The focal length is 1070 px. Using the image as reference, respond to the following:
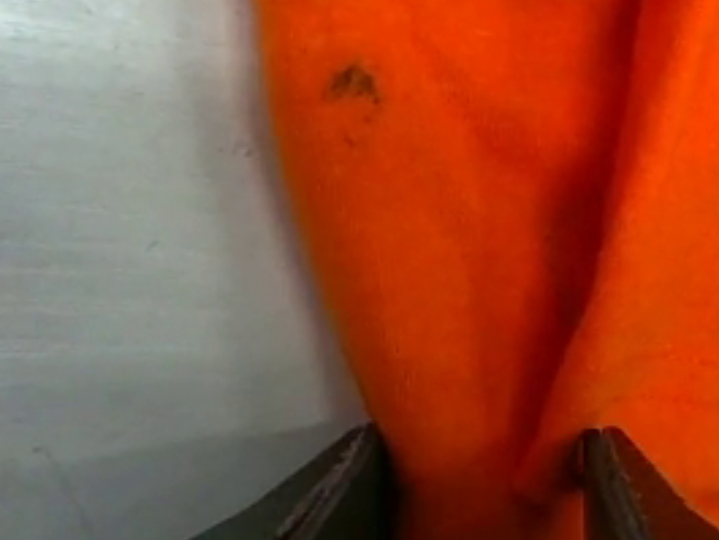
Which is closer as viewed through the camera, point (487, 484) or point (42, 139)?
point (42, 139)

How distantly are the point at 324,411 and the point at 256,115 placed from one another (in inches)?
1.57

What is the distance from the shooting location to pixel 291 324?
0.141 m

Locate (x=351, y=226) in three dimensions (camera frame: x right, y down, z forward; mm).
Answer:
(-1, -5, 135)

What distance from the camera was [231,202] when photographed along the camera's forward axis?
0.135 meters

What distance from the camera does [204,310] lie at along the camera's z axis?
5.33 inches

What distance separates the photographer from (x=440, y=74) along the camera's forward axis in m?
0.136

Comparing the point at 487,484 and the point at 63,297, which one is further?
the point at 487,484

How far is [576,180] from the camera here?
14.8 cm

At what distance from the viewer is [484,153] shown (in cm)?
14.1

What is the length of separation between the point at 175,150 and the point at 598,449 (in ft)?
0.204

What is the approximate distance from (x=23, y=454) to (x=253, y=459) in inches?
1.11

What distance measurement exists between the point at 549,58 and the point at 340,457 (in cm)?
6.0

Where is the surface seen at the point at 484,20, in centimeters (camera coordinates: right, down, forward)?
(1.6, -3.2, 13.9)

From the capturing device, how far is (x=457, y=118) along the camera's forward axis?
138 millimetres

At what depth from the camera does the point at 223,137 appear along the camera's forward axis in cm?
13.3

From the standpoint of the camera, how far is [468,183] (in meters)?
0.140

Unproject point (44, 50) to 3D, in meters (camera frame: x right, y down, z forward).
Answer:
(-0.034, -0.024, 0.123)

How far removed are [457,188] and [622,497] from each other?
48mm
